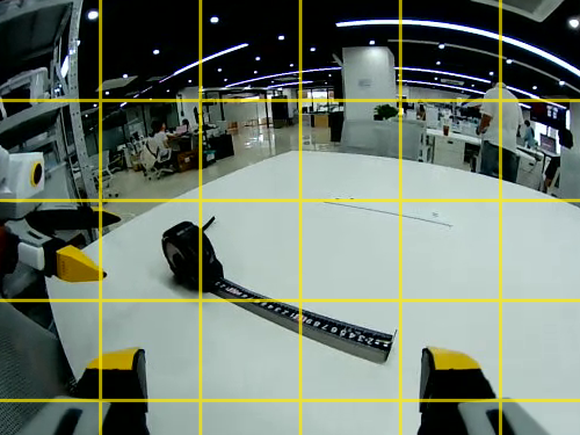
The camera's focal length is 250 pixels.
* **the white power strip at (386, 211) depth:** 0.50 m
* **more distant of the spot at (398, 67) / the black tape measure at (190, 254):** the spot at (398, 67)
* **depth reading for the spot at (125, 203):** 3.19 m
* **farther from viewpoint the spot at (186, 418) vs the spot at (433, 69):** the spot at (433, 69)
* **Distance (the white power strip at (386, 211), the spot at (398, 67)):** 6.93 m
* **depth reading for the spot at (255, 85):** 5.73 m
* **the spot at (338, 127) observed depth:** 5.82 m
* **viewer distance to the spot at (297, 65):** 5.68 m
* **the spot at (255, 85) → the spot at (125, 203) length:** 4.42 m
